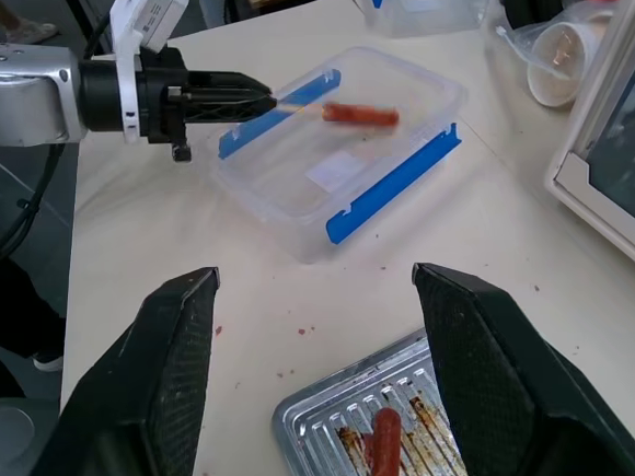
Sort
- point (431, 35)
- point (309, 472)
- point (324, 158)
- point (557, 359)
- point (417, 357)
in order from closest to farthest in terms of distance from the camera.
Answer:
point (557, 359) → point (309, 472) → point (417, 357) → point (324, 158) → point (431, 35)

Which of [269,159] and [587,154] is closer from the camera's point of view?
[587,154]

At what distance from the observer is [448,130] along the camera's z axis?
14.84 inches

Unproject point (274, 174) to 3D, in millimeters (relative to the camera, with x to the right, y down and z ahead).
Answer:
(-43, -62, 424)

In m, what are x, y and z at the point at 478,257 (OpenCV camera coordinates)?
(0.127, 0.016, 0.348)

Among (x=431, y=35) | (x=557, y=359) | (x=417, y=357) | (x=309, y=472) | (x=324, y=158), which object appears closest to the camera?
(x=557, y=359)

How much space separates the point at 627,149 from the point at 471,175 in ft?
0.400

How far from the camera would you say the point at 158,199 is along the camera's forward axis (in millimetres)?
424

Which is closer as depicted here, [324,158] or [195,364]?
[195,364]

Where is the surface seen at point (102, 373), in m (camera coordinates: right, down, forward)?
(-0.030, 0.019, 0.059)

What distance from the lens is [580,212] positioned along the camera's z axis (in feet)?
1.133

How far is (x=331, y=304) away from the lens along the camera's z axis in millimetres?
332

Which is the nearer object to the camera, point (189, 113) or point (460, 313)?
point (460, 313)

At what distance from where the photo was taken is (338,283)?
13.53 inches

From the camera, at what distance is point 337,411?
0.271 meters

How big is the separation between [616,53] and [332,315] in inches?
10.00

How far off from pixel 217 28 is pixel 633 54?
0.535 metres

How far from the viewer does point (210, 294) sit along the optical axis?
0.094 metres

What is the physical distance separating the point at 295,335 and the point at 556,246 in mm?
216

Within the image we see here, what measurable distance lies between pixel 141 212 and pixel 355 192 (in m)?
0.220

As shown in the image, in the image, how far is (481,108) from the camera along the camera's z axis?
0.462 meters

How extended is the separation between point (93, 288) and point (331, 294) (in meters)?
0.204

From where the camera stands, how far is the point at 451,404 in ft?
0.270
